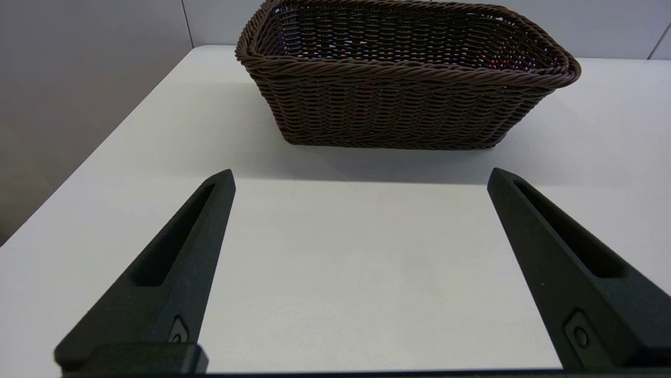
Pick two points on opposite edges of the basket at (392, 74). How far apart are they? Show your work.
Real size ≈ 26.8 cm
Edges: (247, 70), (576, 79)
Size in the image = √((576 - 247)² + (79 - 70)²) = 329 px
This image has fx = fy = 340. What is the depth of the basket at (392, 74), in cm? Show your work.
Distance = focal length · real size / size in the image = 340 · 26.8 / 329 = 27.7 cm
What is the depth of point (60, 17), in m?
0.555
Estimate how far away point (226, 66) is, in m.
0.514
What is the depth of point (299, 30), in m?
0.419
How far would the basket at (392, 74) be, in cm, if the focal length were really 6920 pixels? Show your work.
Distance = focal length · real size / size in the image = 6920 · 26.8 / 329 = 563.7 cm
